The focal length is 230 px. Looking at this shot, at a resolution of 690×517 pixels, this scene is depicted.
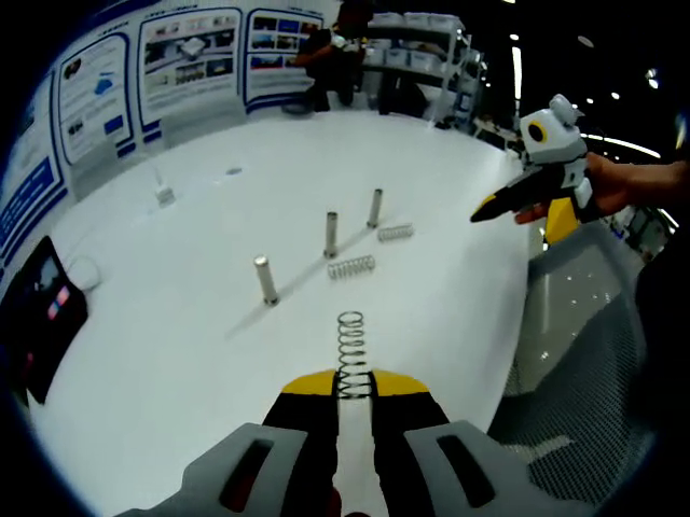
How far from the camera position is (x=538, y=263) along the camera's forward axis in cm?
29.5

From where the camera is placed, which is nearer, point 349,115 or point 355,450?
point 355,450

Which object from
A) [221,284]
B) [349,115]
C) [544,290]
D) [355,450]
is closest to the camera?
[355,450]

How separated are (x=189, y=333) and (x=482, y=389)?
0.289m

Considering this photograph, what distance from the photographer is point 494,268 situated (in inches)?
11.34

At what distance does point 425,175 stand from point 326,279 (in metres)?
0.408

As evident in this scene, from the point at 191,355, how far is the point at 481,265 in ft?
1.209

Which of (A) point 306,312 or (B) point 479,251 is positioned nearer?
(A) point 306,312

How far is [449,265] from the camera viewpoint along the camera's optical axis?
0.283 m

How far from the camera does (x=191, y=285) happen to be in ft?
0.717

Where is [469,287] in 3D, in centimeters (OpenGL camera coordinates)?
(15.1, -2.9, -25.8)

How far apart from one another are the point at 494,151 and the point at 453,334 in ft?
4.569

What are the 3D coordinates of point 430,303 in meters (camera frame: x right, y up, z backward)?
(0.090, -0.043, -0.237)

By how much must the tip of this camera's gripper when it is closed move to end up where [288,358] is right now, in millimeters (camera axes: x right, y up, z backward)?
(-56, -23, -65)

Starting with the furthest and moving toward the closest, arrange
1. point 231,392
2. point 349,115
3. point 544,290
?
point 349,115 → point 544,290 → point 231,392

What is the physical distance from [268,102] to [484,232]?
242.0 cm

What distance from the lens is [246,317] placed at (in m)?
0.203

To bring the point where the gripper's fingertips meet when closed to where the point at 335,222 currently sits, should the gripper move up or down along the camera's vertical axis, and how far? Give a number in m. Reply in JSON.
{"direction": "up", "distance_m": 0.102}

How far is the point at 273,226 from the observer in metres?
0.304

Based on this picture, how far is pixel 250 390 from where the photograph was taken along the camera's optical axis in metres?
0.154

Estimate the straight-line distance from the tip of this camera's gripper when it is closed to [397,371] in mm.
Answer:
83

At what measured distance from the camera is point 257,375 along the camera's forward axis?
165mm

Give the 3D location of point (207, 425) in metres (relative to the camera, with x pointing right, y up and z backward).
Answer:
(-0.114, -0.131, -0.123)

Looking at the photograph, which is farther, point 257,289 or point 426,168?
point 426,168

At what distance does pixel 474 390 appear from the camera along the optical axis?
0.165 m

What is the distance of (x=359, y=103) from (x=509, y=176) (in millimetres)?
1220

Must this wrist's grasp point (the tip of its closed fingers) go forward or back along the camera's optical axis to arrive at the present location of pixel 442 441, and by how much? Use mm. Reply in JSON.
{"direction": "back", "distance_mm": 68}
